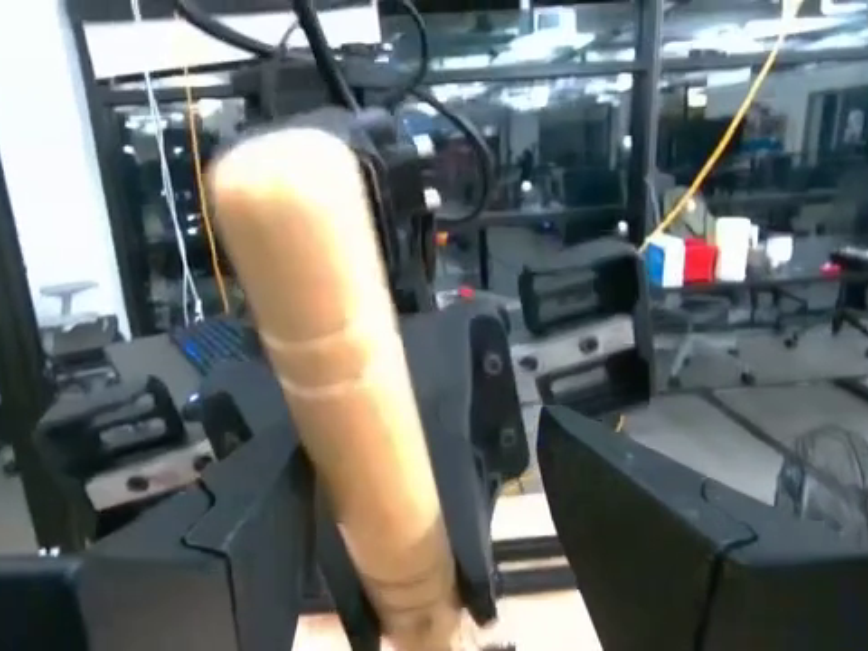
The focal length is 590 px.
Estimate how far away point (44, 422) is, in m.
0.161
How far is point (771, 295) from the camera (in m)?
3.885
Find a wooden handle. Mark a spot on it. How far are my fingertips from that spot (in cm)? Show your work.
Where the fingertips would meet: pixel (442, 426), depth ≈ 10.9 cm
Wooden handle: pixel (295, 226), depth ≈ 6.5 cm
Forward = object depth - fingertip depth = 6.5 - 10.9 = -4.4 cm
Right of the fingertips ≈ -2.0 cm
Down from the fingertips ≈ -2.9 cm
Straight-line distance = √(forward² + right² + down²) = √((-4.4)² + (-2.0)² + (-2.9)²) = 5.6 cm
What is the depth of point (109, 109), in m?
3.427
